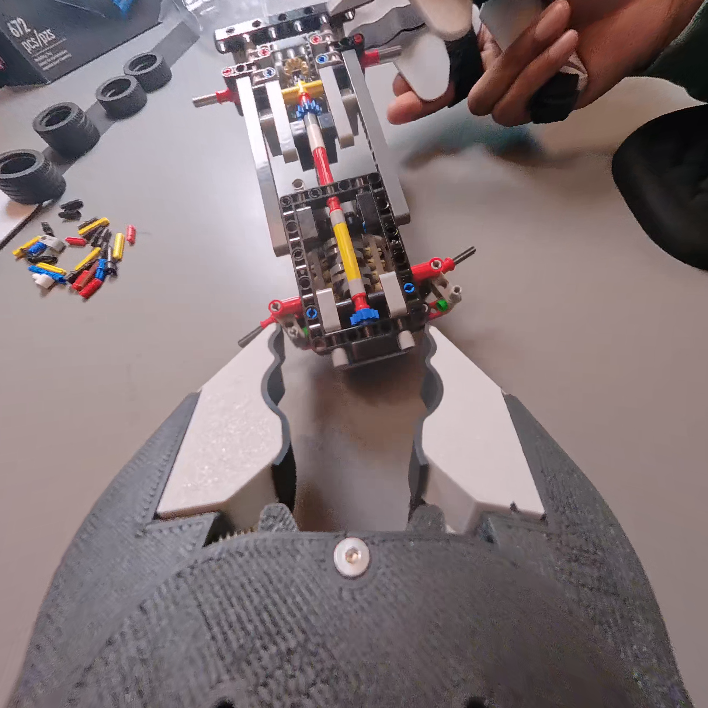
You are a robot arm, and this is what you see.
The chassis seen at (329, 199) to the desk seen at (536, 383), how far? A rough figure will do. 14cm
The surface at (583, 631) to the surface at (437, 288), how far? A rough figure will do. 12cm
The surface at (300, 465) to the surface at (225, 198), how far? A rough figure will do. 21cm
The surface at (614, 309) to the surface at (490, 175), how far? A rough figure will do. 13cm
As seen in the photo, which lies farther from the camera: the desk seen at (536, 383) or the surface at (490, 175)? the surface at (490, 175)
